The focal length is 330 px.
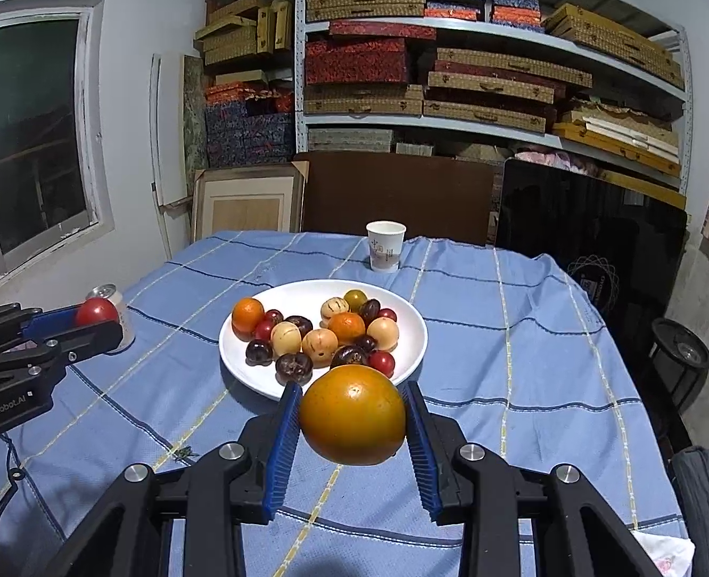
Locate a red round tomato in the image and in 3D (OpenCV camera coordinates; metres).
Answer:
(96,311), at (-0.151, 0.011, 0.148)

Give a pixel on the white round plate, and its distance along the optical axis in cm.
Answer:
(412, 341), 39.7 cm

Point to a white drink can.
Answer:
(124, 317)

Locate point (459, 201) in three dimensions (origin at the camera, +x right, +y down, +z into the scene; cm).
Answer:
(44.5, -37.5, 131.4)

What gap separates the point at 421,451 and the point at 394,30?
55.58 inches

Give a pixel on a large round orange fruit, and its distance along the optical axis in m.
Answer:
(352, 414), 0.098 m

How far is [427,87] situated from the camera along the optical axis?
3.890 feet

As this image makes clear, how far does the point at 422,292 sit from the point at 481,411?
27.5 centimetres

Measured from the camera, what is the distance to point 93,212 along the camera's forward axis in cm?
112.4

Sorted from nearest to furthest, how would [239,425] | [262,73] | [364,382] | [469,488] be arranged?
[469,488], [364,382], [239,425], [262,73]

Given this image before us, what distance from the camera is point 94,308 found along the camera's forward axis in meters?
0.149

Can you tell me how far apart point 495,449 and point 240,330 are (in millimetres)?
328

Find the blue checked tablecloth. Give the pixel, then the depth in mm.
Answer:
(511, 370), 357 mm

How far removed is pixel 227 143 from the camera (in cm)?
156.9

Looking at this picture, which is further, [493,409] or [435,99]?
[435,99]

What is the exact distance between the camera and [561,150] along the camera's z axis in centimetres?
114.9

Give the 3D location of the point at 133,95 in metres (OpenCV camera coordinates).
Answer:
(-1.022, -0.924, 1.076)

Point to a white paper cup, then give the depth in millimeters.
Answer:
[385, 244], 587 millimeters

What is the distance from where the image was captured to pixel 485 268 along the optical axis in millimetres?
639

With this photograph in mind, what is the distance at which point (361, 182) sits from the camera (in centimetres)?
140.0

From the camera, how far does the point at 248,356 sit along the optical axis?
365mm

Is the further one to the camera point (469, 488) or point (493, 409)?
point (493, 409)

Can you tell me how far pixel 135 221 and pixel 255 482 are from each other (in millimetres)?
1658
